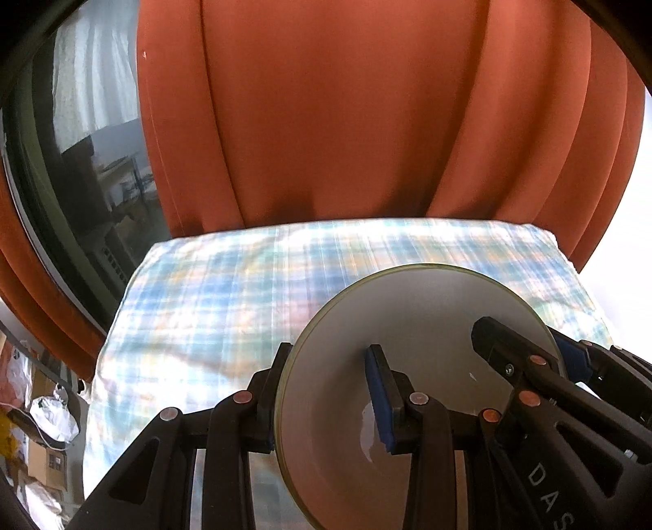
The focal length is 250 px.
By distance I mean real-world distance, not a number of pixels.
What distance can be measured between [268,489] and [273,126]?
20.51 inches

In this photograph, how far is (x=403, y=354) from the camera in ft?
0.40

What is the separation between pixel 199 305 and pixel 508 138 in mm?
704

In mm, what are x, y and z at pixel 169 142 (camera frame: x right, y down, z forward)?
(-297, -267, 343)

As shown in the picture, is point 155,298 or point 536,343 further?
point 155,298

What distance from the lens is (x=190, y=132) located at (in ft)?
1.08

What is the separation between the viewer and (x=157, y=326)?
1.122 ft

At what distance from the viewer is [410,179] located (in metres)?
0.48

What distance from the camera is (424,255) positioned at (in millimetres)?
476

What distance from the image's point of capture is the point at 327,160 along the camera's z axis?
0.43 m

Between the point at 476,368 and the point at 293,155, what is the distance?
1.419 ft

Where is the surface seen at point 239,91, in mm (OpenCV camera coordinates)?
(-141, -305, 292)

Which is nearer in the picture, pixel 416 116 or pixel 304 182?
pixel 416 116

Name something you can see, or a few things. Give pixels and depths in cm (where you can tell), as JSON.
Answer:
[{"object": "dark window", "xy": [81, 163]}, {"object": "plaid tablecloth", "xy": [227, 294], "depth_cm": 39.4}, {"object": "orange curtain", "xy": [366, 122], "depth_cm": 37.2}]

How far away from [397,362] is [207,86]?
0.44 metres

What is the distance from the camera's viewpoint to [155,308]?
0.37 meters

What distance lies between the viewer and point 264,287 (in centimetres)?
40.7

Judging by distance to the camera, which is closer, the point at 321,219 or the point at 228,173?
the point at 228,173
